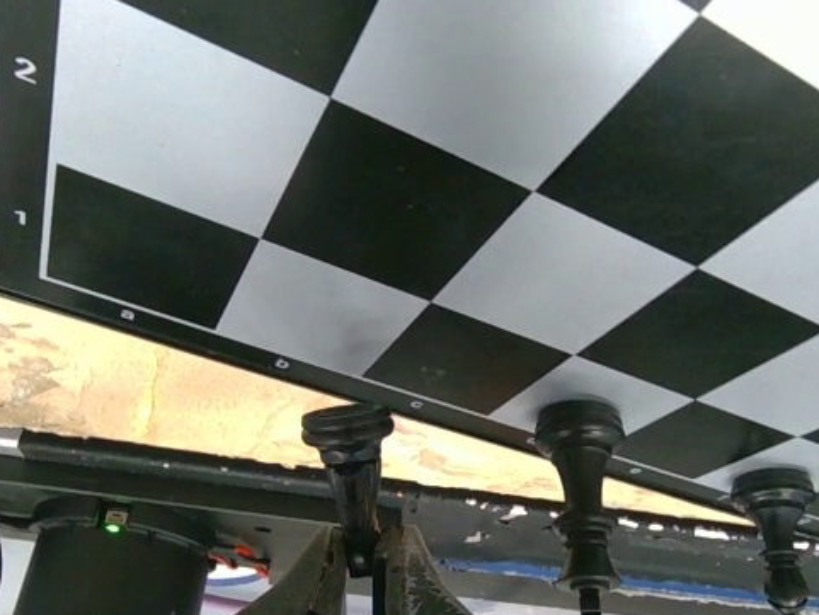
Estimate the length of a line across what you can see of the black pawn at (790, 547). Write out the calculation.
Real span ~ 3.1 cm
Edges: (764, 471), (808, 596)
Span in the image = sqrt((808 - 764)**2 + (596 - 471)**2) = 133 px
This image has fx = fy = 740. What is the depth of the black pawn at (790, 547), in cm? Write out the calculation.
Distance = focal length * real span / span in the image = 740 * 3.1 / 133 = 17.2 cm
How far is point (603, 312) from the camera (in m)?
0.129
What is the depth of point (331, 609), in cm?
9.6
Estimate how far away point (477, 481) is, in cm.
24.9
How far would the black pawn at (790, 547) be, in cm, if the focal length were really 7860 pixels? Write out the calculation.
Distance = focal length * real span / span in the image = 7860 * 3.1 / 133 = 183.2 cm
